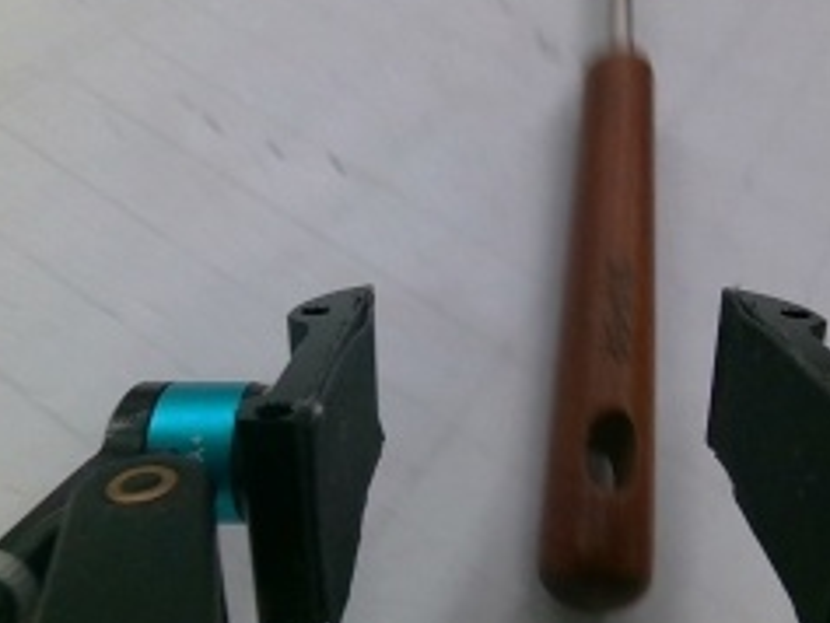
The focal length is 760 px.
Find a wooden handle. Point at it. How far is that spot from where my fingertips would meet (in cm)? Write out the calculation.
Where the fingertips would meet: pixel (538, 361), depth ≈ 11.4 cm
Wooden handle: pixel (600, 467), depth ≈ 13.1 cm
Ahead = object depth - fingertip depth = 13.1 - 11.4 = 1.7 cm
Right of the fingertips ≈ 1.2 cm
Down from the fingertips ≈ 1.9 cm
Distance = sqrt(ahead^2 + right^2 + down^2) = sqrt(1.7^2 + 1.2^2 + 1.9^2) = 2.8 cm
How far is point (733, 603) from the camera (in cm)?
13.1
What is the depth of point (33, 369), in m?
0.134
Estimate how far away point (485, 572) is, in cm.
12.7
